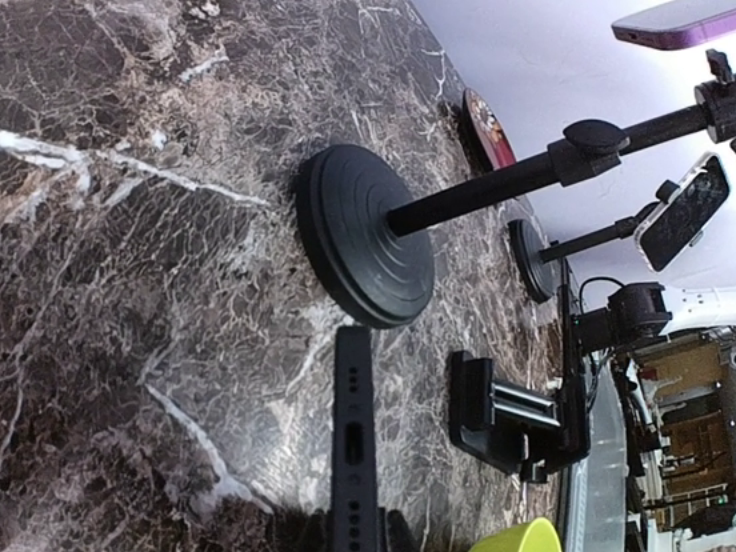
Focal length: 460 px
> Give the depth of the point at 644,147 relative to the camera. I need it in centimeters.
17.7 centimeters
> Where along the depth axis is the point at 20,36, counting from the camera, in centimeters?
12.3 centimeters
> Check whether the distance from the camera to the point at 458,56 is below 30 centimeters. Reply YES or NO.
NO
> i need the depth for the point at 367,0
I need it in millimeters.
425 millimeters
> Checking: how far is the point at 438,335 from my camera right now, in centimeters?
30.9 centimeters
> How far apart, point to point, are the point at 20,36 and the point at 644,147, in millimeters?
266 millimeters
